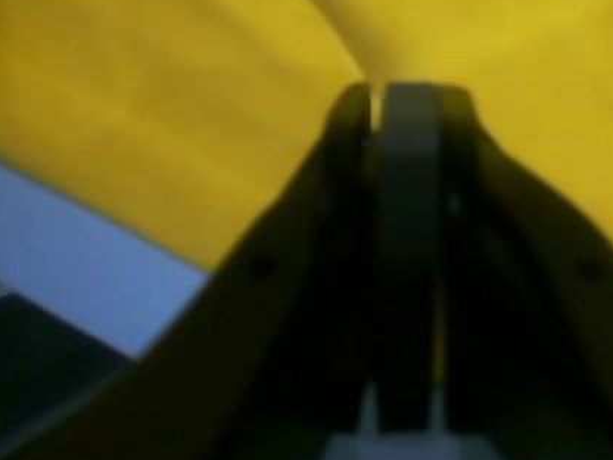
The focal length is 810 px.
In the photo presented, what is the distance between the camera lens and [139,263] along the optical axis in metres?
0.164

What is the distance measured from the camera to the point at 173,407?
0.067 meters

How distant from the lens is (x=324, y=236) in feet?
0.294

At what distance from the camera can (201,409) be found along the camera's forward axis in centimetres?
6.6

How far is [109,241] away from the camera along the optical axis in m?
0.165
